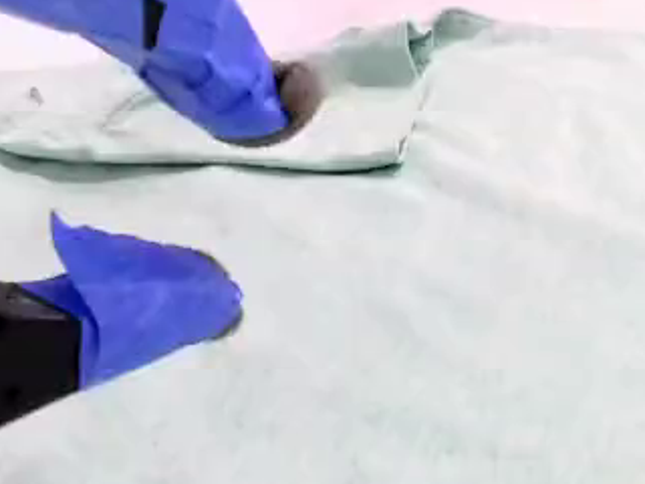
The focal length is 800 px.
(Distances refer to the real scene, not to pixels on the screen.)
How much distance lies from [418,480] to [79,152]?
10.24 inches

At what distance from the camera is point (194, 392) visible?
243 mm

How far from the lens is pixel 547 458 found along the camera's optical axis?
20.7cm

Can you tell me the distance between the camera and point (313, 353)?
0.828ft

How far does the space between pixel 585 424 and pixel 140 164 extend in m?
0.245

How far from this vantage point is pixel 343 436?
222 mm

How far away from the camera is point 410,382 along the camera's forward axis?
237mm

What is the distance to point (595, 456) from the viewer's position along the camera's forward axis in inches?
8.10

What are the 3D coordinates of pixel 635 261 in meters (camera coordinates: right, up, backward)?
(0.103, -0.007, -0.268)

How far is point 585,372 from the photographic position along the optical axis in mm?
231

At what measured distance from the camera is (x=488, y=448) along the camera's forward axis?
212 millimetres

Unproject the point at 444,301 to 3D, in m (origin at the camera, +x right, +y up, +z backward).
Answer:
(0.040, -0.020, -0.264)

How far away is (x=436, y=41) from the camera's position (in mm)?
435

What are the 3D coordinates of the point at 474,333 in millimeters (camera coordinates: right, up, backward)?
(48, -29, -250)
